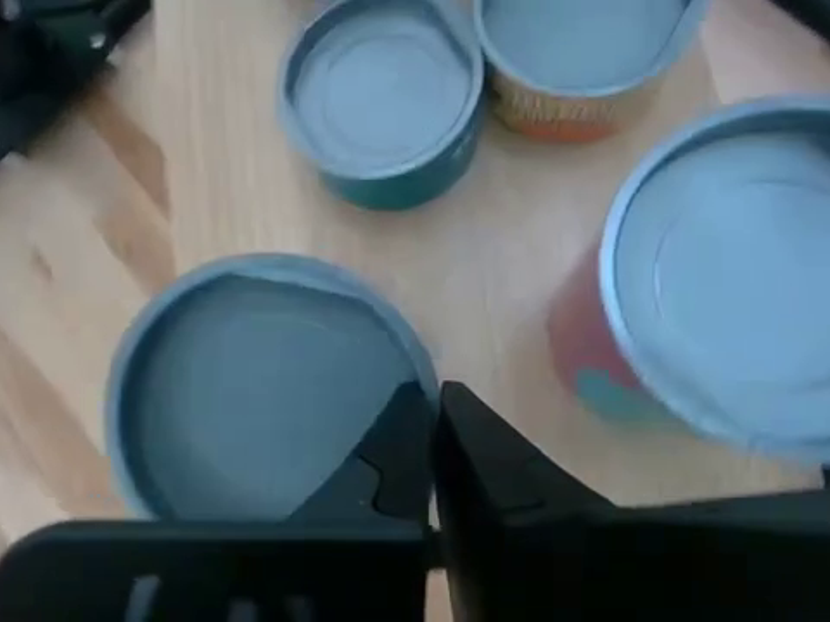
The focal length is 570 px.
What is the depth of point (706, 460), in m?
0.155
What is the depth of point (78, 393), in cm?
36.8
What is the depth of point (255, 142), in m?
0.205
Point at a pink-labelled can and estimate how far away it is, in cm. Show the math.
Location: (749, 294)
Edges: (730, 107), (730, 443)
Span in pixels = 443 - 107 = 336 px
Physical span ≈ 5.5 cm
Distance = focal length × physical span / span in pixels = 570 × 5.5 / 336 = 9.3 cm
